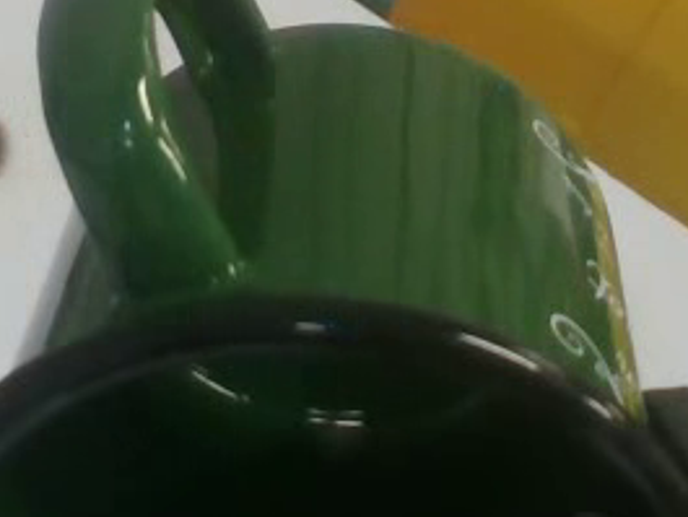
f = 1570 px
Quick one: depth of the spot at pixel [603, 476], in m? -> 0.147 m
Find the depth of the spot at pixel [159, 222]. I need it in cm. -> 14.4 cm
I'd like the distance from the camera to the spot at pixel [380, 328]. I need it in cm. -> 14.2 cm
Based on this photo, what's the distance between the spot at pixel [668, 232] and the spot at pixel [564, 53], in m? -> 0.354 m
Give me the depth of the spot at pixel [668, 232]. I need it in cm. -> 61.5 cm
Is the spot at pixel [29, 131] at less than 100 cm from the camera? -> yes
